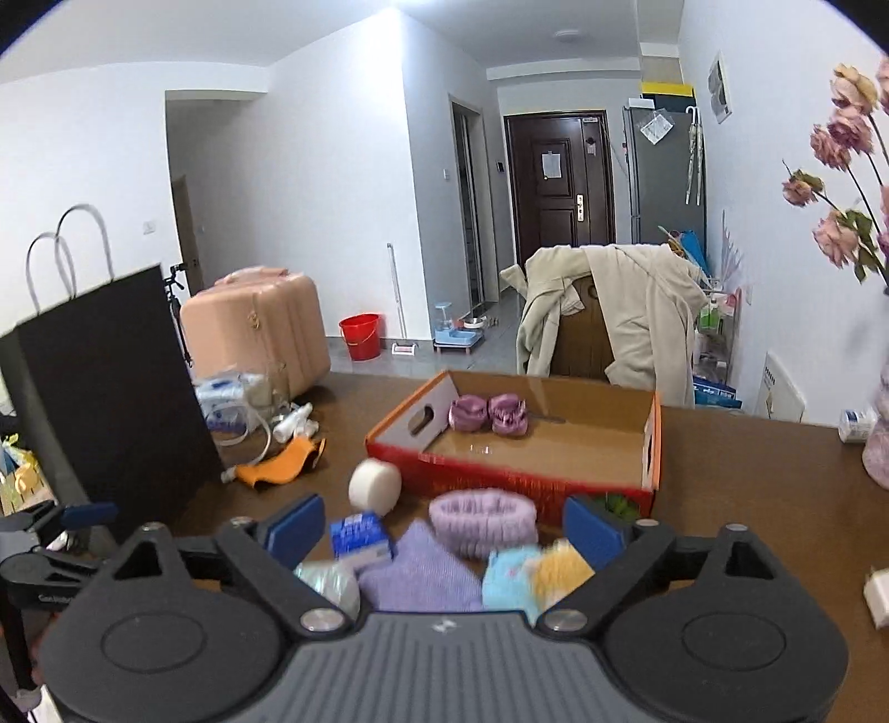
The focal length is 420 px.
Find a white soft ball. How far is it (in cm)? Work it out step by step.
Position in the image: (375, 485)
Opposite edges: (367, 510), (383, 461)
Span in the image = sqrt((383 - 367)^2 + (510 - 461)^2) = 52 px
Actual span ≈ 5.6 cm
Distance from the camera = focal length * actual span / span in the image = 420 * 5.6 / 52 = 45.2 cm
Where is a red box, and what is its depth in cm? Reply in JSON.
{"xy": [594, 437], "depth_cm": 54.5}
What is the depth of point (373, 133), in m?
2.426
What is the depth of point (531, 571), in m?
0.288
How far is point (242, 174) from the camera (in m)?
3.030
